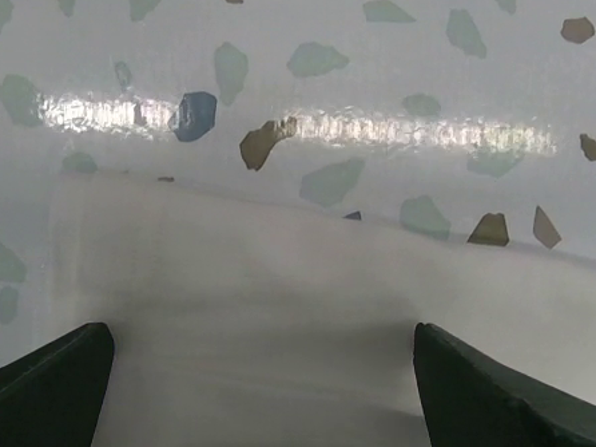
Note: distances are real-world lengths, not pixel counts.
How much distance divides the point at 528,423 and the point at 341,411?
8.9 cm

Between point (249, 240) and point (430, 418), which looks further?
point (249, 240)

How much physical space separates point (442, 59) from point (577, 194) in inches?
2.34

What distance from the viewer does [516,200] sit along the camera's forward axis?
0.527 feet

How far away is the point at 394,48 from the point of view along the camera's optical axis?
0.507 feet

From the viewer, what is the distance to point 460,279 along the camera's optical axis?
0.161m

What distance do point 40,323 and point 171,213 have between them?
0.051 m

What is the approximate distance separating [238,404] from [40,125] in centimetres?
10.1

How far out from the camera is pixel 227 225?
15.4 cm

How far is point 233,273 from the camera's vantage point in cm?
15.5

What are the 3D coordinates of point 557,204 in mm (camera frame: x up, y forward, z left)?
(6, 162, -80)

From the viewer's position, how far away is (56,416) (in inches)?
4.31

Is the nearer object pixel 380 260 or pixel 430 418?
pixel 430 418

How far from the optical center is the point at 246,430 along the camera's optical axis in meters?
0.159

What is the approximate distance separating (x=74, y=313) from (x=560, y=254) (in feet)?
0.493

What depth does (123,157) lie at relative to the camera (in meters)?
0.151

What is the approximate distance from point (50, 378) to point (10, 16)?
0.334 feet

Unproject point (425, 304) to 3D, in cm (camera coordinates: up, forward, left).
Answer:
(-2.5, 16.0, -3.9)

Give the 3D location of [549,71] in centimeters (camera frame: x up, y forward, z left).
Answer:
(4.5, 15.9, -7.6)

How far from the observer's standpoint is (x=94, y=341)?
13.2 cm

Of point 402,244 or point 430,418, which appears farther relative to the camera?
point 402,244
